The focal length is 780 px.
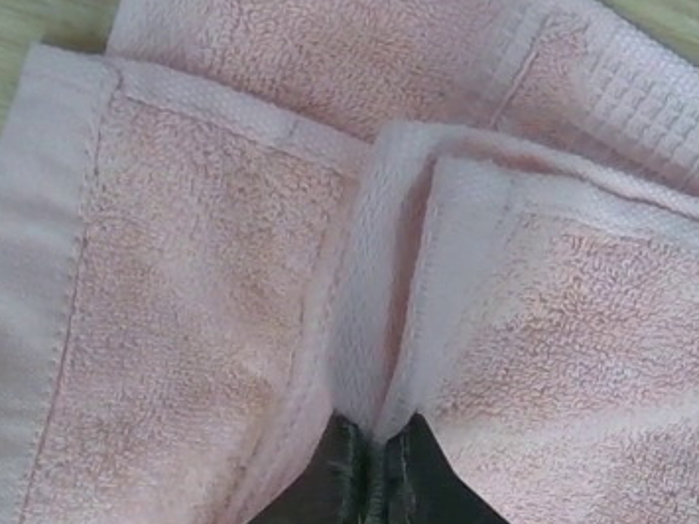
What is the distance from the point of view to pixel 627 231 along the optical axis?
0.161m

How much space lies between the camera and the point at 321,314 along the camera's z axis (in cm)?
16.2

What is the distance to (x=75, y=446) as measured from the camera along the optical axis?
0.564 feet

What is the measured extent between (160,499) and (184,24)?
4.04 inches

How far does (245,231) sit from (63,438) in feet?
0.207

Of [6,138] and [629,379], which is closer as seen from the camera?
[6,138]

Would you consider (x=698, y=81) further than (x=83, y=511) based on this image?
No

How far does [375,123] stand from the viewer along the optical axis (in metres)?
0.154

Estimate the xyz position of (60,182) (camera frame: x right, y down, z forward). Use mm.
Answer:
(-55, -15, 152)

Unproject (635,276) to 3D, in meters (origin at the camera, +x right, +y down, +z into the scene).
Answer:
(0.062, 0.003, 0.165)

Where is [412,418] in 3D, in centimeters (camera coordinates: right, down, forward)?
(1.1, 2.8, 13.6)

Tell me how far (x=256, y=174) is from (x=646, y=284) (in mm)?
86

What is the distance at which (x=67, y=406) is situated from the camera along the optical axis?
0.169m

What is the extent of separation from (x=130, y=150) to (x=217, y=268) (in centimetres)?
2.8

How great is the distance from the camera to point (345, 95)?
0.500 ft

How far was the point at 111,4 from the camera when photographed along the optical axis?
0.471 ft

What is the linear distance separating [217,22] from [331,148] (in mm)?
30

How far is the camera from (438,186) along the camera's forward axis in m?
0.151

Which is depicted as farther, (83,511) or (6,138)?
(83,511)

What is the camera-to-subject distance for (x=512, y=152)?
0.507ft

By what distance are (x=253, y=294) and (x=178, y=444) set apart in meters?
0.040
